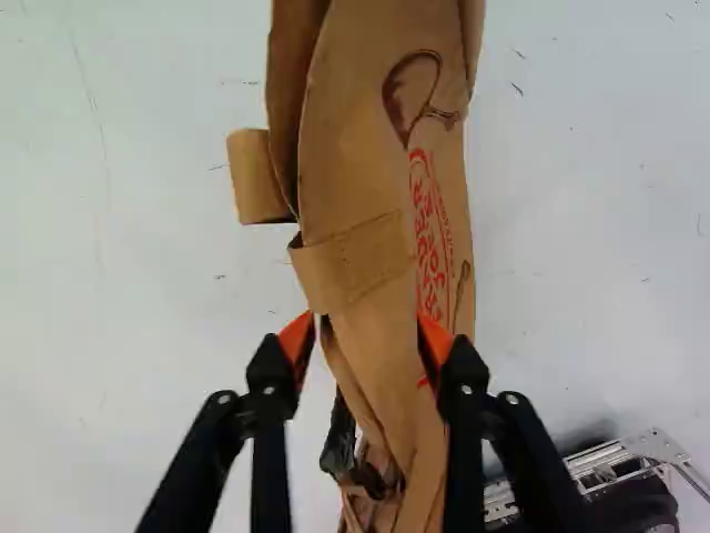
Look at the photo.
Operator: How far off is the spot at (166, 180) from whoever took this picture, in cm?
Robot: 38.2cm
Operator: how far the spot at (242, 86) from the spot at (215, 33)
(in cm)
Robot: 6.5cm
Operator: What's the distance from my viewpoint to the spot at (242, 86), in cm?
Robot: 34.1cm
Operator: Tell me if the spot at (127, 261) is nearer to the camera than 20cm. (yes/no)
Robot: no
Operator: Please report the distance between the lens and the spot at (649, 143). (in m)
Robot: 0.336m
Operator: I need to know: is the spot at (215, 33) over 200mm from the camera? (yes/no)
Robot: yes
